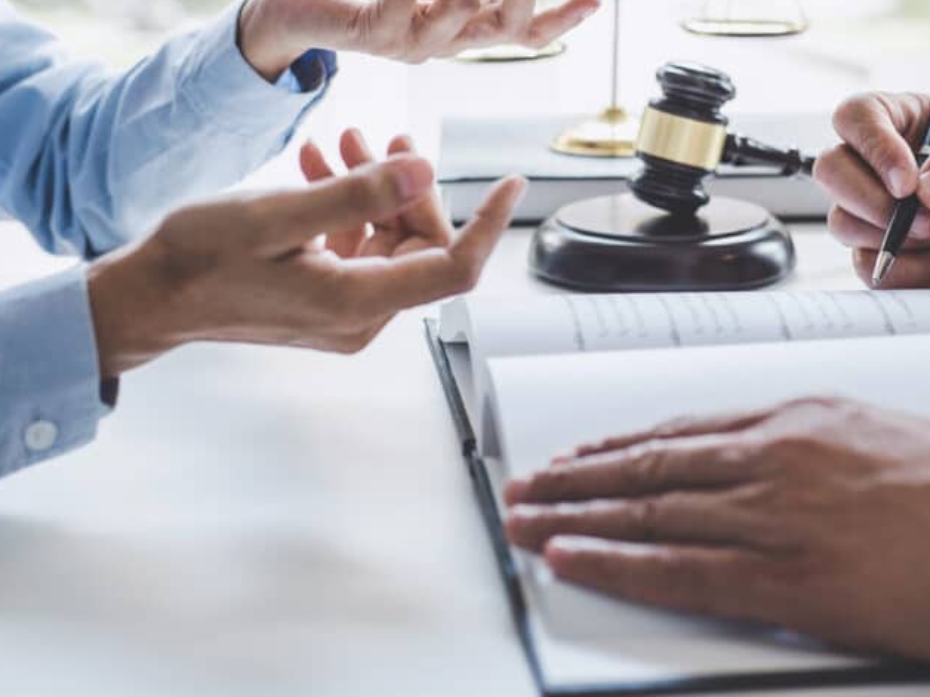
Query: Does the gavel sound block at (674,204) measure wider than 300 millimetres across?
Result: No.
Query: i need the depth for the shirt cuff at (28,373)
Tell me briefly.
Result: Around 824 millimetres.
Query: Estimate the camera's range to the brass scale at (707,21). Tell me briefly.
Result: Roughly 1259 millimetres from the viewpoint.
